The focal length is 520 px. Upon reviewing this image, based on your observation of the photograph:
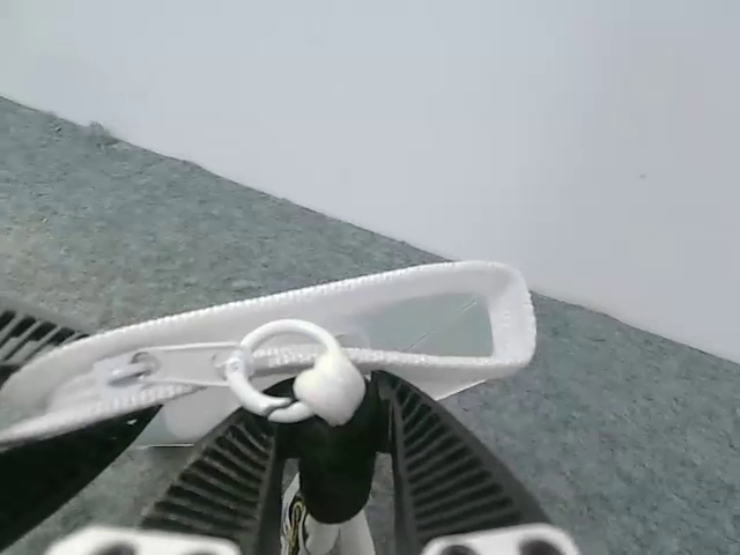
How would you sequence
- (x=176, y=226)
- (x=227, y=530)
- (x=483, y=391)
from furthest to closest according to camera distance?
(x=176, y=226)
(x=483, y=391)
(x=227, y=530)

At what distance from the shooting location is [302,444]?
0.11 m

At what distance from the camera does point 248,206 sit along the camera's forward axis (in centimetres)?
44.6

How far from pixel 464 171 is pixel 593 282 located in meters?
0.15

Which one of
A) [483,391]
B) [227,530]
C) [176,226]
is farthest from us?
[176,226]

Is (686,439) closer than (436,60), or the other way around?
(686,439)

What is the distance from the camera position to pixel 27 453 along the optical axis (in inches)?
4.73

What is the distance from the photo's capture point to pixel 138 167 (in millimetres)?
466

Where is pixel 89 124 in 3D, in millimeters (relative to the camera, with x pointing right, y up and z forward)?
(-303, 159, 542)

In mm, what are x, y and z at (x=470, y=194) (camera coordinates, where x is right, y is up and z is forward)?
(76, 72, 452)

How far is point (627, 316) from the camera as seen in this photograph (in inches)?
17.52

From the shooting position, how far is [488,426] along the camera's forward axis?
0.32 meters

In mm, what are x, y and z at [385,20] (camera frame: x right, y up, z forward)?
(3, 199, 405)

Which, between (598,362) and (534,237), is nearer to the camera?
(598,362)

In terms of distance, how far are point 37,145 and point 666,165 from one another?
1.744 feet

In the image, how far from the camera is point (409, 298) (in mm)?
140

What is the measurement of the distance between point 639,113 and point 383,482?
12.19 inches

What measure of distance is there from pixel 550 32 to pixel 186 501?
387 mm

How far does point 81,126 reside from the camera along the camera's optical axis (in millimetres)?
546

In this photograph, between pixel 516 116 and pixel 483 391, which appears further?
pixel 516 116

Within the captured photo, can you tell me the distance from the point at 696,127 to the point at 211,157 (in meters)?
0.42

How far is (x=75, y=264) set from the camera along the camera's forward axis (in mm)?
355

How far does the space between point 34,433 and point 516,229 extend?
39.3 centimetres
